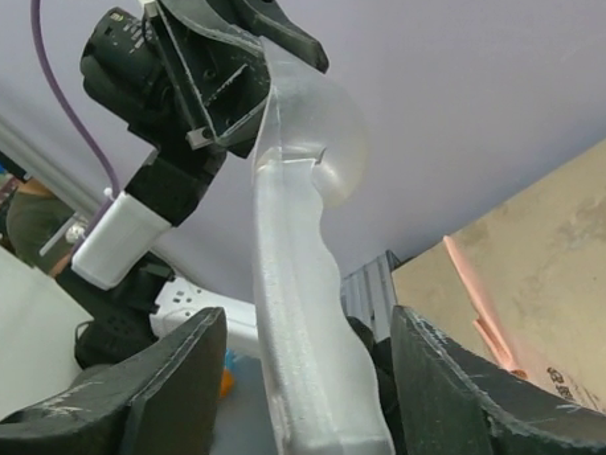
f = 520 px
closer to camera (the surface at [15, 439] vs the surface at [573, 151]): the surface at [15, 439]
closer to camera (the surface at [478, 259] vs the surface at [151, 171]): the surface at [151, 171]
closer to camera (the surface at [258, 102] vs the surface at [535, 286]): the surface at [258, 102]
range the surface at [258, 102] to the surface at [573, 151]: 0.682 m
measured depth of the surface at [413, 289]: 0.791 m
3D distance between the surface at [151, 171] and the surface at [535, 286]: 0.474 m
